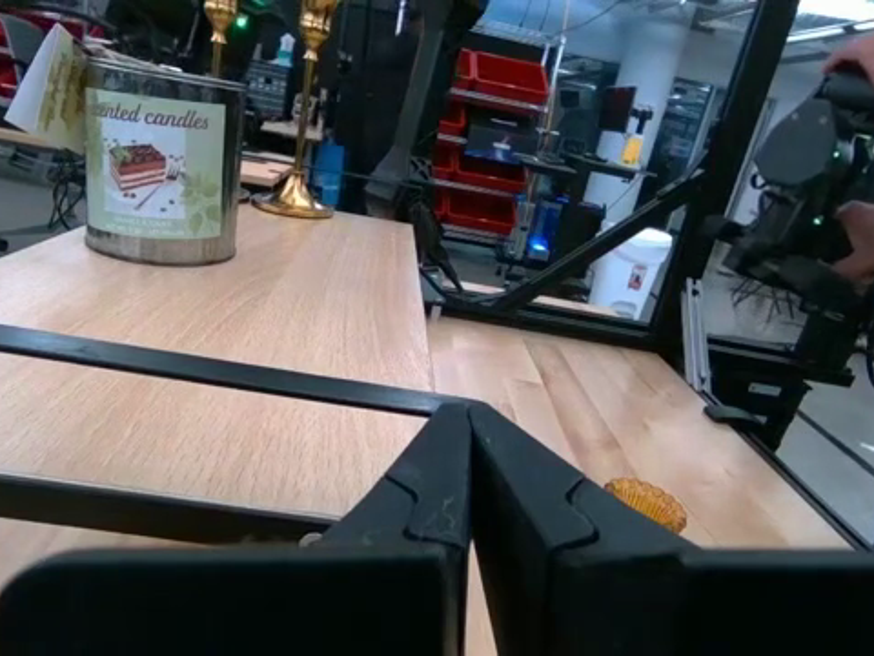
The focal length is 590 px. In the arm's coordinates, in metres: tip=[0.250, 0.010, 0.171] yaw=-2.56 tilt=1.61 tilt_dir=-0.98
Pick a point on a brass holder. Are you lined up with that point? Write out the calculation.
Brass holder: at (290, 201)
Going straight down, the gripper lands at: (428, 598)
Offset right in the picture ≈ -0.110 m
Offset up in the picture ≈ 0.380 m
Picture right, in the arm's axes = (cos(yaw), sin(yaw)) = (cos(-2.56), sin(-2.56)) = (-0.836, -0.549)
Picture up, in the arm's axes = (-sin(yaw), cos(yaw)) = (0.549, -0.836)
Move = offset right × picture right + offset up × picture up = -0.110 × (-0.836, -0.549) + 0.380 × (0.549, -0.836) = (0.301, -0.257) m
Goal = tip + move = (0.250, 0.010) + (0.301, -0.257) = (0.551, -0.247) m
Distance to move = √(0.301² + (-0.257)²) = 0.396 m
Lined up (within 0.02 m)? 0.396 ≥ 0.02, so no
